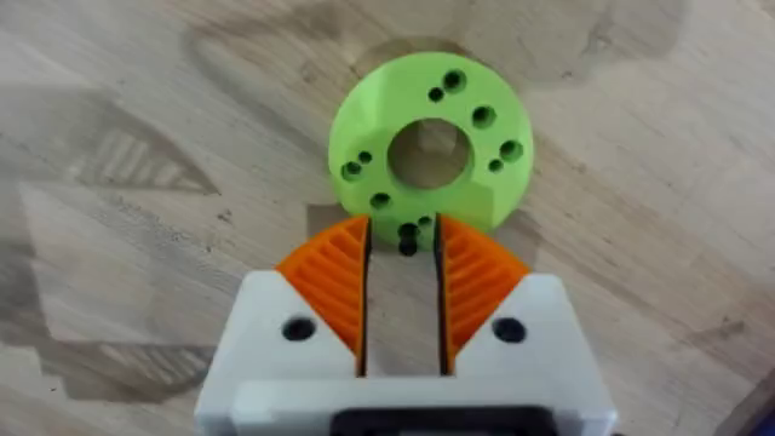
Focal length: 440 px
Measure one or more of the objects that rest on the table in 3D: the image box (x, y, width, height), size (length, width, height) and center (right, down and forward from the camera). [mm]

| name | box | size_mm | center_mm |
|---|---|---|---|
| green ring | [328, 52, 206, 197] | [85, 79, 19] | [18, -31, 197] |

